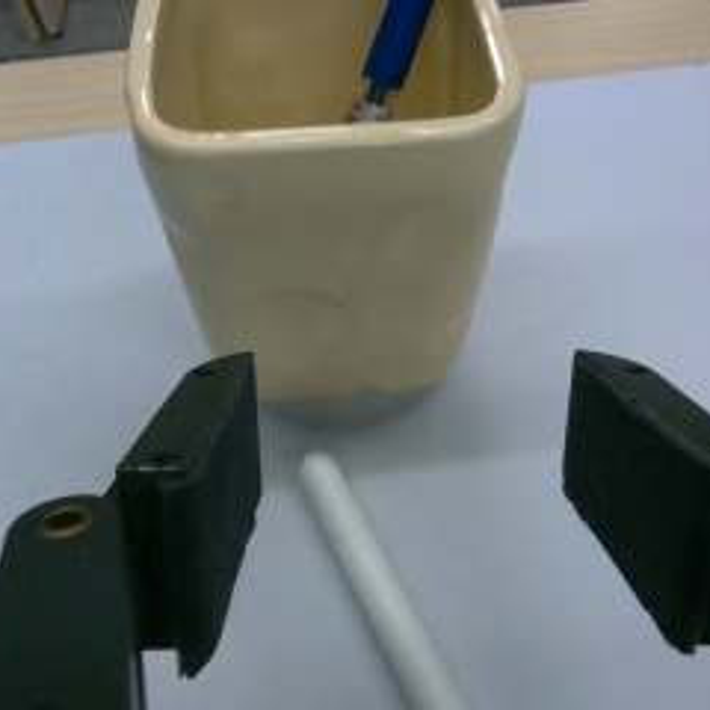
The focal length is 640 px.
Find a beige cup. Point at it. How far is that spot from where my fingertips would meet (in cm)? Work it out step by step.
Where the fingertips would meet: at (417, 398), depth ≈ 11.4 cm
Beige cup: at (329, 217), depth ≈ 13.8 cm
Forward = object depth − fingertip depth = 13.8 − 11.4 = 2.4 cm
Right of the fingertips ≈ -1.7 cm
Down from the fingertips ≈ -3.7 cm
Distance = √(forward² + right² + down²) = √(2.4² + (-1.7)² + (-3.7)²) = 4.7 cm
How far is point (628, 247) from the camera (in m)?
0.258
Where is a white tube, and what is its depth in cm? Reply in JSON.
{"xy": [397, 625], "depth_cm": 17.4}
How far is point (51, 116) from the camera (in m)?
0.332
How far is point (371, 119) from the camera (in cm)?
17.2
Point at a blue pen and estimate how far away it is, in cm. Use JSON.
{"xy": [389, 63], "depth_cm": 16.6}
